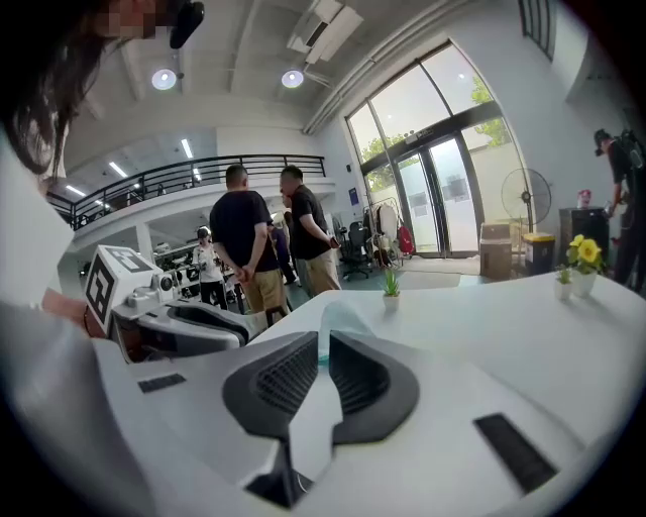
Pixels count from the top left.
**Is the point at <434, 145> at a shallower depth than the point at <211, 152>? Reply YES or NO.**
YES

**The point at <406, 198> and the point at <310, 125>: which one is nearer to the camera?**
It looks like the point at <406, 198> is nearer.

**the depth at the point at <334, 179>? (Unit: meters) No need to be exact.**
The point at <334, 179> sits about 4.3m away.

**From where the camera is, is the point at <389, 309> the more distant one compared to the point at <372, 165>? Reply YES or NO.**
NO

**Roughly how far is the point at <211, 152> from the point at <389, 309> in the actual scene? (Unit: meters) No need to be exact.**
The distance is about 4.8m.

